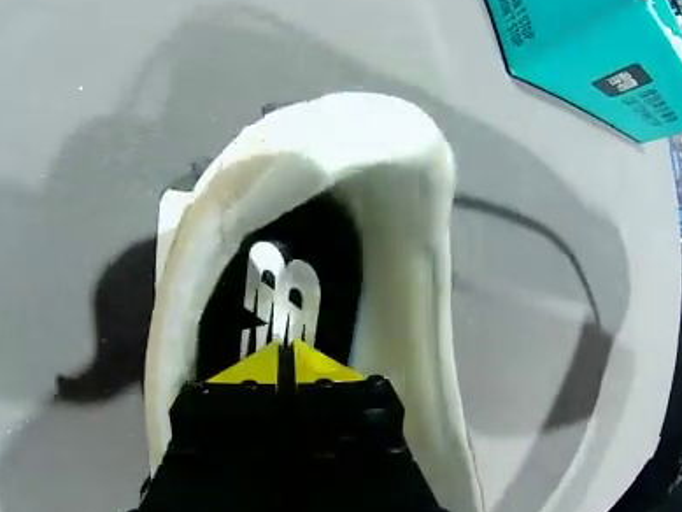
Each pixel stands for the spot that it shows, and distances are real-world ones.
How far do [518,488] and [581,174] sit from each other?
11.52 inches

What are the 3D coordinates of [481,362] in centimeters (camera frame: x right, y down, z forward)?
(9.5, 7.2, 23.1)

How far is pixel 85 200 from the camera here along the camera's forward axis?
13.5 cm

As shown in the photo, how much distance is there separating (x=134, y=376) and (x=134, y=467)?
2.02 inches

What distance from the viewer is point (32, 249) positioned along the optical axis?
0.407 ft

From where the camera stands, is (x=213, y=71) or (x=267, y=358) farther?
(x=213, y=71)

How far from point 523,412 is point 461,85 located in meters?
0.252

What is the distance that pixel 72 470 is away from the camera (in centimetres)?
12.7

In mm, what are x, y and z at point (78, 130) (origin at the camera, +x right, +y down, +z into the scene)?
(-120, -55, 133)

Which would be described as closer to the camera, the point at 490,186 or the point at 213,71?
the point at 213,71

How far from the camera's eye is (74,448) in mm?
129

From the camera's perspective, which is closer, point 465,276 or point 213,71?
point 213,71

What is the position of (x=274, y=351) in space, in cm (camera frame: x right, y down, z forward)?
(-1.8, 2.7, 10.1)

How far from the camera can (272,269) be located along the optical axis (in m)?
0.131

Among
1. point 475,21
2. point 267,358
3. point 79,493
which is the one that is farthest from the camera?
point 475,21

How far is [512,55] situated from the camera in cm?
24.9

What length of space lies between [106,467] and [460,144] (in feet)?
0.906

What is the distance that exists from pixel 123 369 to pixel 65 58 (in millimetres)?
155

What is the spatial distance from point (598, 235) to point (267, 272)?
1.126 ft

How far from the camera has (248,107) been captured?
0.168 meters

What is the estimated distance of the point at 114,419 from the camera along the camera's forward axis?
5.47 inches

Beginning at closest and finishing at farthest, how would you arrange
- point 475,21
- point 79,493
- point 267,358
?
point 267,358, point 79,493, point 475,21

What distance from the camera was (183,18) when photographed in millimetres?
153
